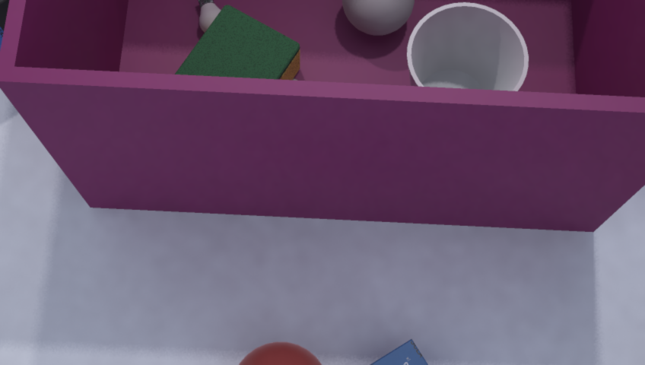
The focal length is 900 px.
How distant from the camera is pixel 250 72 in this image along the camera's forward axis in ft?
2.20

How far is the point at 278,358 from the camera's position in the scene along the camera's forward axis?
584 mm

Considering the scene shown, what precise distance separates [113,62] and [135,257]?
0.15 meters

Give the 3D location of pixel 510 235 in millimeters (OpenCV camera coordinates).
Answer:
(142, 40, 677)

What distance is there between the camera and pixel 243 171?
587mm

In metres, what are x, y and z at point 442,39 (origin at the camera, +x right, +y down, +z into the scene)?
(0.090, -0.108, 0.677)

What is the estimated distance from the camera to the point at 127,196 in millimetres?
649

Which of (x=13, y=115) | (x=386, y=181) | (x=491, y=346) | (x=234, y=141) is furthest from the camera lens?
(x=13, y=115)

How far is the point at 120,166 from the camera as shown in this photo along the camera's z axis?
23.20 inches

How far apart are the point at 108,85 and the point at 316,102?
0.360ft

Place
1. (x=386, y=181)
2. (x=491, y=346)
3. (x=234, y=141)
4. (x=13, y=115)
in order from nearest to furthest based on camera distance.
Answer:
(x=234, y=141) < (x=386, y=181) < (x=491, y=346) < (x=13, y=115)

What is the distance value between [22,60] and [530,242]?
0.39 m

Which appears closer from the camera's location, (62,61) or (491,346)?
(62,61)

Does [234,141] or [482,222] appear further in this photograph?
[482,222]

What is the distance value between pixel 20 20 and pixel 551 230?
0.41m

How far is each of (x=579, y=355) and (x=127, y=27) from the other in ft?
1.41

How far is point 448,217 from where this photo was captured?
0.66 m

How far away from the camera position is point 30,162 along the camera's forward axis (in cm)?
69.0

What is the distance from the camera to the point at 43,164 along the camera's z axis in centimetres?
69.0

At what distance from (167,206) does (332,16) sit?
8.13 inches

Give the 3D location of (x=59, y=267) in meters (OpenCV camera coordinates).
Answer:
(-0.194, 0.062, 0.664)

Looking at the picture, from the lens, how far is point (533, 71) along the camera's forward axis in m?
0.72

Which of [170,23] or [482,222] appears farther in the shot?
[170,23]
